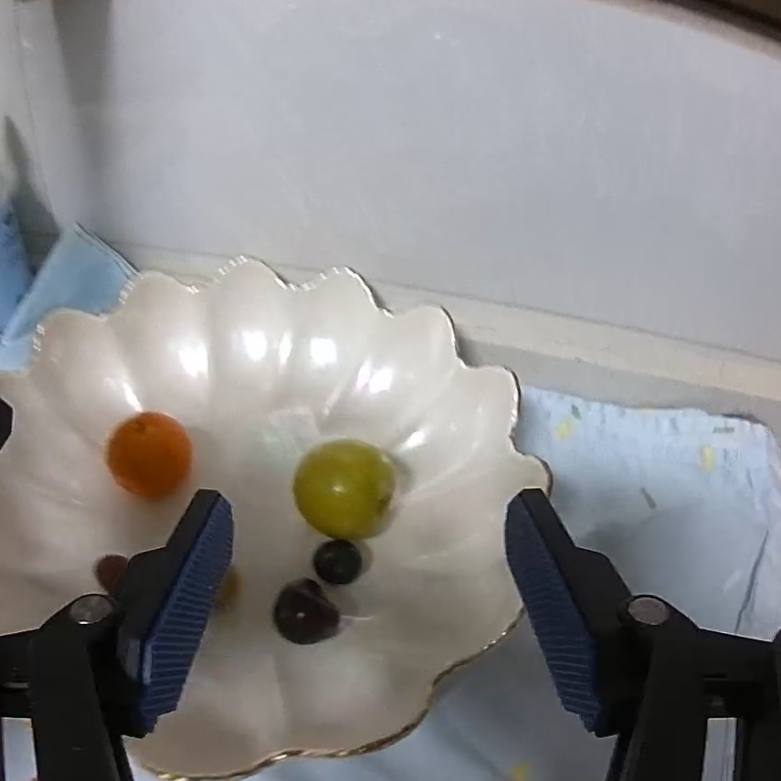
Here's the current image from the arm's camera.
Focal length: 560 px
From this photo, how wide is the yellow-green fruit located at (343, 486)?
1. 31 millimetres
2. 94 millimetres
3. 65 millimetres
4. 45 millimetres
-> 4.
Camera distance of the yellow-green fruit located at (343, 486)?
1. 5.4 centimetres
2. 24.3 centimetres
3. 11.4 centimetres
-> 2.
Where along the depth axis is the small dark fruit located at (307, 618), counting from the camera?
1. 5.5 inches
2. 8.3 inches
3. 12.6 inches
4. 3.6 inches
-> 2.
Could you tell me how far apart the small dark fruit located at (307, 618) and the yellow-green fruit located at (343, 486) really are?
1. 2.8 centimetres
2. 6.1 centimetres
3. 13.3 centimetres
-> 2.
